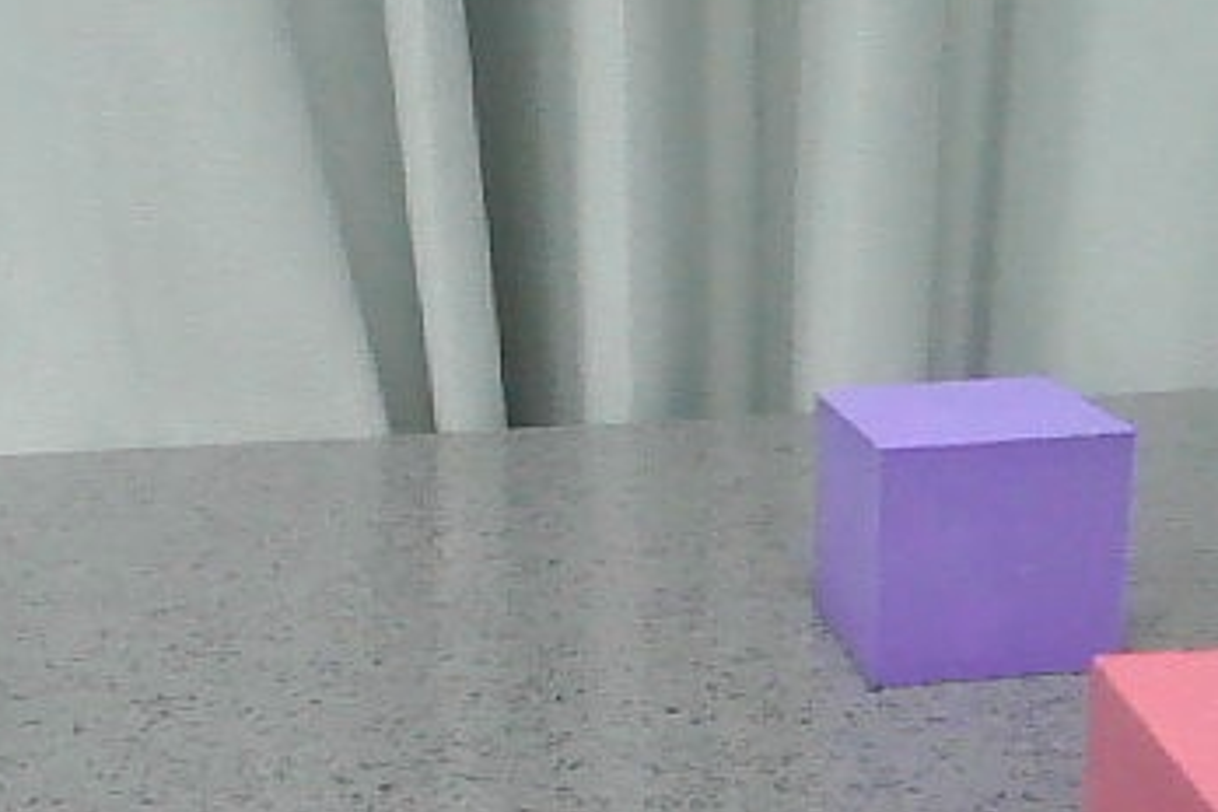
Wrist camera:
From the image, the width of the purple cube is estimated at 7.8 centimeters.
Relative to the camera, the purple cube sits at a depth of 39.7 centimeters.
